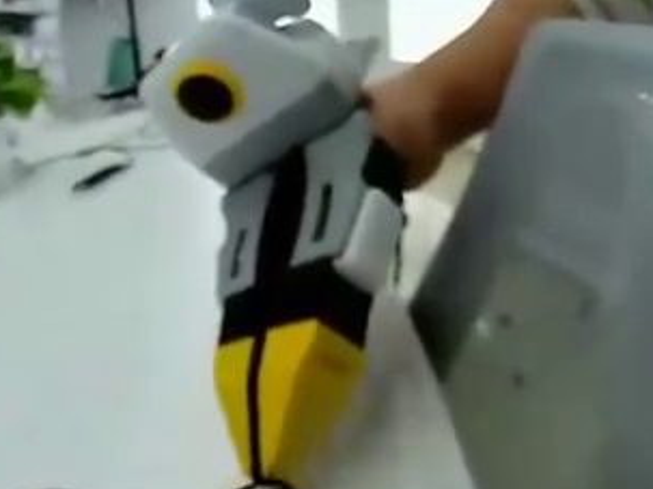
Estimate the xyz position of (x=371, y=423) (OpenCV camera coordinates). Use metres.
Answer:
(0.020, 0.074, 0.181)

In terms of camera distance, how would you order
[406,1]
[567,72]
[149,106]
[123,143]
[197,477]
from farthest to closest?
[406,1] → [123,143] → [567,72] → [149,106] → [197,477]

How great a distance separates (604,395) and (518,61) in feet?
0.601

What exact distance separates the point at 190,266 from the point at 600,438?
280 millimetres

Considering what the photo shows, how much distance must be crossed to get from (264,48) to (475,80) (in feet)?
0.509

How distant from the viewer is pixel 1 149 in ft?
2.095

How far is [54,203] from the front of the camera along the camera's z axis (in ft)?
1.699

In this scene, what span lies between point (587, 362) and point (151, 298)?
0.249 metres

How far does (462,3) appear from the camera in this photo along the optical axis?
184.32 inches

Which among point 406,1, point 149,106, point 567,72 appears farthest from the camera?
point 406,1

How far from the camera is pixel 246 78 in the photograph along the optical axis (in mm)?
160

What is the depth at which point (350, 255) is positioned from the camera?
0.469 ft

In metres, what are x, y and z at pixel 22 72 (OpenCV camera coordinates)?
(-0.492, -0.318, 0.614)

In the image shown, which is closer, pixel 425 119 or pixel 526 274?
pixel 526 274

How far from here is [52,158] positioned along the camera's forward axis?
0.852 meters

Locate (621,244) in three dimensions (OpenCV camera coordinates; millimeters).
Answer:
(126, -5, 167)

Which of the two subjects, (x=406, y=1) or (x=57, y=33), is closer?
(x=57, y=33)

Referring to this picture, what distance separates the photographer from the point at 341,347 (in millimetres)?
136

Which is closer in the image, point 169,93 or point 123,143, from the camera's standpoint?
point 169,93

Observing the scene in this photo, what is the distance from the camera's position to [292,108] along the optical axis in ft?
0.555

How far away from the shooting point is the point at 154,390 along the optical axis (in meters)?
0.195

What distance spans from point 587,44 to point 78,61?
5.002 meters

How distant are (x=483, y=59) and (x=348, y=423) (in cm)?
22.4
